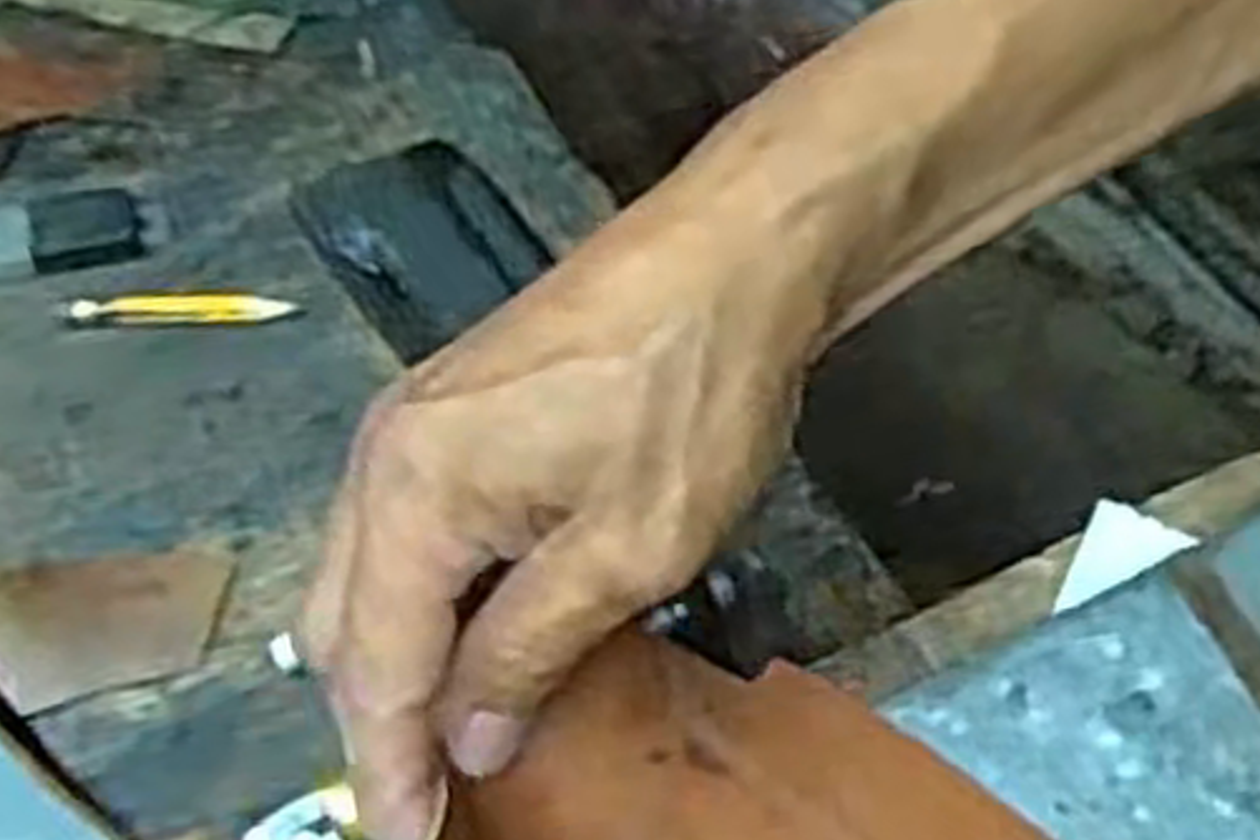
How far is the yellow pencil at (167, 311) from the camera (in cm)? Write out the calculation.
Opposite edges: (63, 309), (302, 309)
Actual span across the view ≈ 6.6 cm
Span in pixels = 302 - 63 = 239 px
Focal length ≈ 1780 px
Depth = focal length · actual span / span in pixels = 1780 · 6.6 / 239 = 49.2 cm
